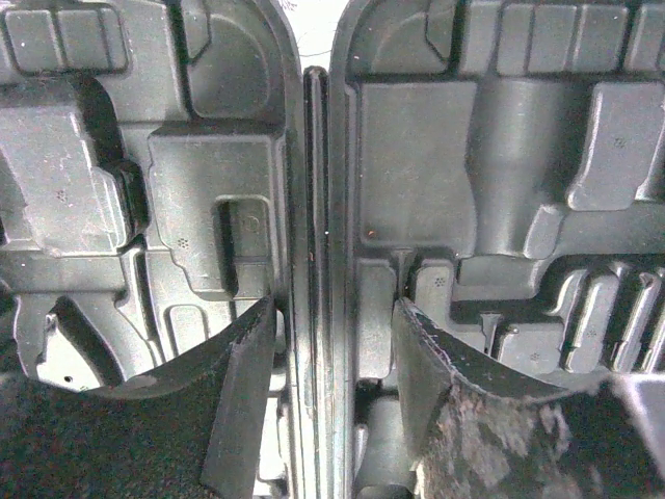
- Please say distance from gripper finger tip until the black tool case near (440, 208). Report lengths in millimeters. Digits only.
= 51
